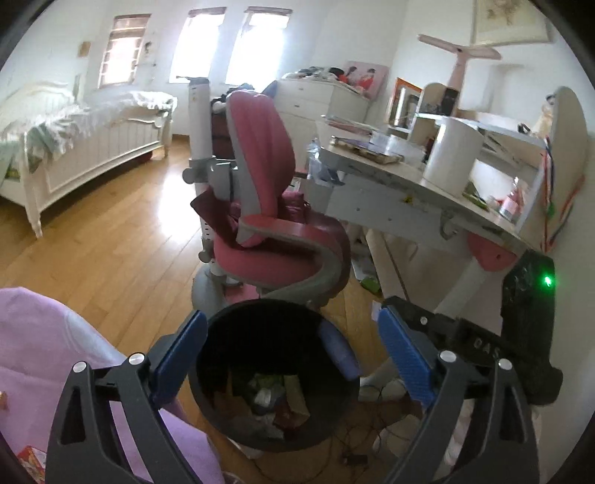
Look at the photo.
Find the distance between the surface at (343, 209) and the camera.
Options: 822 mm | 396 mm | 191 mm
396 mm

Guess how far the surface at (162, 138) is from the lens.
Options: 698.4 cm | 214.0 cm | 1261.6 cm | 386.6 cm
214.0 cm

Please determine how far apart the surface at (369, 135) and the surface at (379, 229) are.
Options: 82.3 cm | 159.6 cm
82.3 cm

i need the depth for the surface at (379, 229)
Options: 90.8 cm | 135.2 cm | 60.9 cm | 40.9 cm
40.9 cm

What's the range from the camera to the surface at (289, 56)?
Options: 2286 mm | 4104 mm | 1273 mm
2286 mm

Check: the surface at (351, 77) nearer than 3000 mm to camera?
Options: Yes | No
Yes

